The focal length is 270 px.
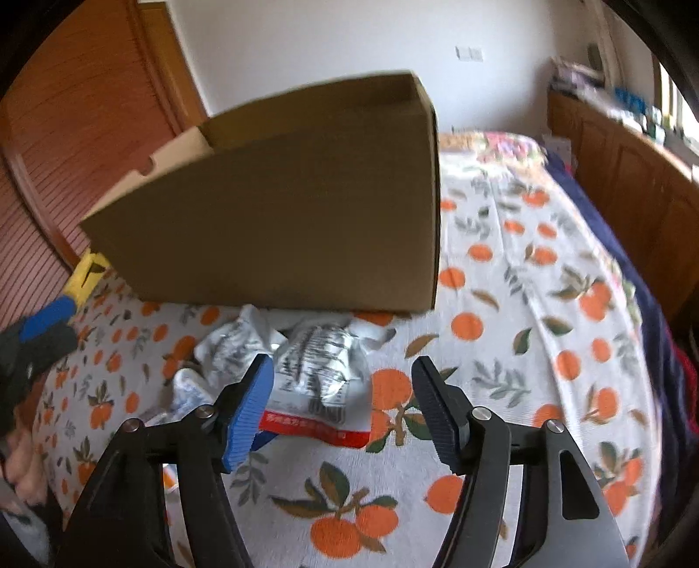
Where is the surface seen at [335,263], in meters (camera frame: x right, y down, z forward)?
(-0.004, -0.014, 0.144)

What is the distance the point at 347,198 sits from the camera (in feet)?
0.361

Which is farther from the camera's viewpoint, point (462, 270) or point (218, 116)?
point (218, 116)

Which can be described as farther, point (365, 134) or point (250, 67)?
point (250, 67)

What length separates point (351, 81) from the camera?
9.31 inches

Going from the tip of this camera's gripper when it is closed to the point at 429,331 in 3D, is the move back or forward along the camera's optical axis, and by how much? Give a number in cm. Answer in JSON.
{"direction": "forward", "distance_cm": 2.9}

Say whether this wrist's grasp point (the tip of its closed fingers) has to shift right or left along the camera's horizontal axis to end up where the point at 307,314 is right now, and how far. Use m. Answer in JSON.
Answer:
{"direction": "left", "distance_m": 0.025}

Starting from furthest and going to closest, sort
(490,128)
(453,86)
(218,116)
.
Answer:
(490,128), (453,86), (218,116)

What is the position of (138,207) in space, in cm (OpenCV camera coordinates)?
(-12.9, -5.2, 12.9)

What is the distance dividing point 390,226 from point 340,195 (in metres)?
0.027

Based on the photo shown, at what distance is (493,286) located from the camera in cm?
16.7

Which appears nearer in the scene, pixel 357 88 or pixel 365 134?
pixel 365 134

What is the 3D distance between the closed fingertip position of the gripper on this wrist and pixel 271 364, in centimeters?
3.7

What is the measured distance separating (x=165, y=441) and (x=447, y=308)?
0.165 metres

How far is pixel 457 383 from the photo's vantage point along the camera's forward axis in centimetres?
13.2

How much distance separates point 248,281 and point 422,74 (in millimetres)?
1875

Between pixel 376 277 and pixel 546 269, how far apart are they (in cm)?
13.9

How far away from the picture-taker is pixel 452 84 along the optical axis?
1.281 metres

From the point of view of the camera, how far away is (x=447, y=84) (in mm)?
1296

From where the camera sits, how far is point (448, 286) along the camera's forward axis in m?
0.176

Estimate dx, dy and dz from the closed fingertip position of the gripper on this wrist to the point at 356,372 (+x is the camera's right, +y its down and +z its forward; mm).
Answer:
(6, 7, 6)

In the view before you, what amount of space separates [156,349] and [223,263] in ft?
0.394

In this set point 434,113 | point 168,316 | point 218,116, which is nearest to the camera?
point 434,113

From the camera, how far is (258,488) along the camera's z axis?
11.4 centimetres

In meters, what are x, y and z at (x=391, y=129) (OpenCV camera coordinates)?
(0.018, -0.057, 0.083)

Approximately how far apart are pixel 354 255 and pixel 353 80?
9.36 inches

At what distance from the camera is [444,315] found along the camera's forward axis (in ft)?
0.534
